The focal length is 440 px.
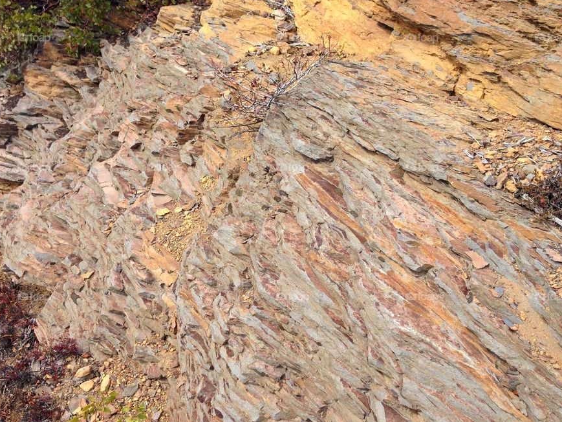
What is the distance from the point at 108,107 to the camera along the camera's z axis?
1030 cm

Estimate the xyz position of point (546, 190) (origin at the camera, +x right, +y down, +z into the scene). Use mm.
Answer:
(2808, -216, 4657)

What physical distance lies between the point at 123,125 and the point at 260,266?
5.24 meters

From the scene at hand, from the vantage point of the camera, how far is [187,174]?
823 cm

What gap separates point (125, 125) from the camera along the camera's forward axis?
9383 millimetres

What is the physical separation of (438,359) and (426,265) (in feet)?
3.19

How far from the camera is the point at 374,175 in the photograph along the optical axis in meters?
5.51

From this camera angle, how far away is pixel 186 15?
9723 mm

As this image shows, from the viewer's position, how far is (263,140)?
672 centimetres

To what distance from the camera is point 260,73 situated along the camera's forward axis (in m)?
7.90

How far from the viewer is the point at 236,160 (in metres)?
7.40

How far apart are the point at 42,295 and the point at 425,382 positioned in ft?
30.6

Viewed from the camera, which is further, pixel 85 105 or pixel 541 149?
pixel 85 105

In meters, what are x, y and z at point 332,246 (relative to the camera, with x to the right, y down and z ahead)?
(0.64, 0.44, 5.52)

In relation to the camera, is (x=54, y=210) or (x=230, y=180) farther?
(x=54, y=210)

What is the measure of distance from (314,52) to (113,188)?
192 inches

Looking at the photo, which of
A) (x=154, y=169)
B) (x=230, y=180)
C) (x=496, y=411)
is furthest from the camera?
(x=154, y=169)

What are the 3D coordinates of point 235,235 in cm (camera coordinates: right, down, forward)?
(-70, 37, 667)

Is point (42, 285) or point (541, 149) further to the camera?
point (42, 285)

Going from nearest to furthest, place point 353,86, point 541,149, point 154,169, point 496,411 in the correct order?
point 496,411 < point 541,149 < point 353,86 < point 154,169

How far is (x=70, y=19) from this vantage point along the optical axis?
35.7 feet

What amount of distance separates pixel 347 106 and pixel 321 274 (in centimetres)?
226

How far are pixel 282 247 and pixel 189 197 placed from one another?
9.61 ft
